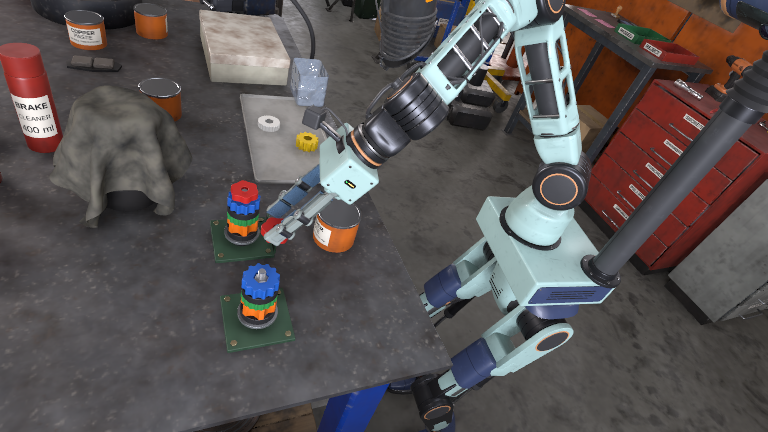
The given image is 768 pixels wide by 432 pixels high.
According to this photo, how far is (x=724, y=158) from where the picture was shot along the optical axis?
219.4 centimetres

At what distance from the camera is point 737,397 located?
2153 millimetres

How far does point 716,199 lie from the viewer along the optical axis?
7.453 ft

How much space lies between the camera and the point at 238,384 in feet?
2.237

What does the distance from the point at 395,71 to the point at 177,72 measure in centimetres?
289.0

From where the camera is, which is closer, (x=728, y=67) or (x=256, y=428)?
(x=256, y=428)

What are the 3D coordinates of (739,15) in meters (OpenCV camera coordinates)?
(0.513, -0.289, 0.642)

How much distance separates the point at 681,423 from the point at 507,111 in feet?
8.872

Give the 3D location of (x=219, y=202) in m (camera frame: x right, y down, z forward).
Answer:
(-0.352, -0.029, 0.953)

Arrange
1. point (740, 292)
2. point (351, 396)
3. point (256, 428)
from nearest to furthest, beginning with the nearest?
point (351, 396)
point (256, 428)
point (740, 292)

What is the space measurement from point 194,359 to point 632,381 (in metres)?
2.066

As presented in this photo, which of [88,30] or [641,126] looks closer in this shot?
[88,30]

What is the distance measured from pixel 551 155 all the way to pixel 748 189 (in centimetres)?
206.7

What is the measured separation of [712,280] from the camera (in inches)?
93.92

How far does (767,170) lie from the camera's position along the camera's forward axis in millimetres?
2191

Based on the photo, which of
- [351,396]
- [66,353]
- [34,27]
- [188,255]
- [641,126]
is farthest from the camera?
[641,126]

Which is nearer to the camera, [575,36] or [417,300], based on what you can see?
[417,300]

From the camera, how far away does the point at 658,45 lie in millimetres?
2665

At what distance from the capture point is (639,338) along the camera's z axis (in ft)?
7.479

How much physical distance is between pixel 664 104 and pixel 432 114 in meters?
2.438

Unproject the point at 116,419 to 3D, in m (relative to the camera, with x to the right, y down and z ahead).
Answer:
(-0.364, 0.277, 0.606)

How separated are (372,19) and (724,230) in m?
3.828

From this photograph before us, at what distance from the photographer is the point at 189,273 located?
0.805 metres
